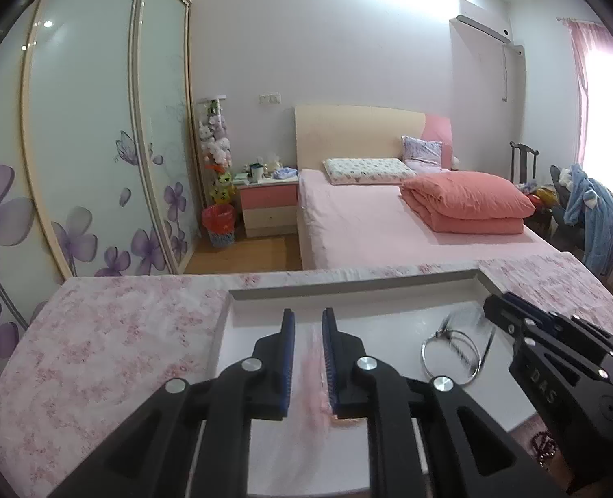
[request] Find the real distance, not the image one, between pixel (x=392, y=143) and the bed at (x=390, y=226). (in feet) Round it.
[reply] 4
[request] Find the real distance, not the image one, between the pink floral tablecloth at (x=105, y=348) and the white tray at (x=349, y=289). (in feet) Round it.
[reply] 1
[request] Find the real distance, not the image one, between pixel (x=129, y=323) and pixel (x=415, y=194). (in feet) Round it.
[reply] 5
